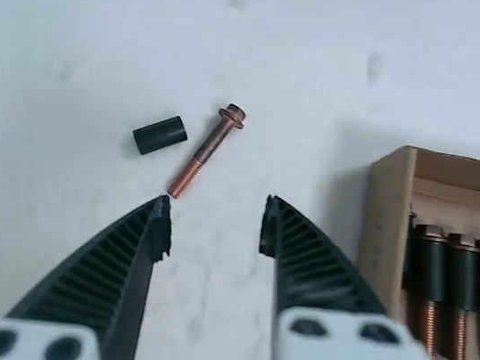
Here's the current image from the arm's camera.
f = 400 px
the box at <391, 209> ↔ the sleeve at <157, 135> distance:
14.8 cm
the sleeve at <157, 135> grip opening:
1.7 cm
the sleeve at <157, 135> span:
3.4 cm
